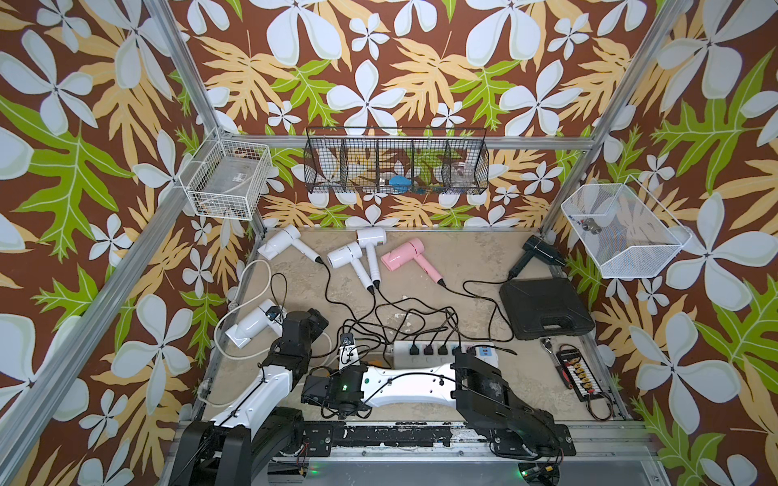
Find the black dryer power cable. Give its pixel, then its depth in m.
(507, 280), 1.072 m
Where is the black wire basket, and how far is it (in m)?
(425, 161), 0.999 m
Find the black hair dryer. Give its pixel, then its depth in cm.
(534, 245), 111.2 cm
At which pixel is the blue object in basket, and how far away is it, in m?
(401, 184), 0.957 m
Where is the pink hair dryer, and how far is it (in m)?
(411, 250), 1.093 m
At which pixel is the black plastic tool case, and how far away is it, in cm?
(538, 308), 93.2 cm
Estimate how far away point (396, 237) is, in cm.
120.5
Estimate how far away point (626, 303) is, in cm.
83.7
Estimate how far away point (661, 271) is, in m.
0.723
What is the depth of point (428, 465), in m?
0.728
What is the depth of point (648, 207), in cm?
75.6
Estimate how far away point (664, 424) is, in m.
0.722
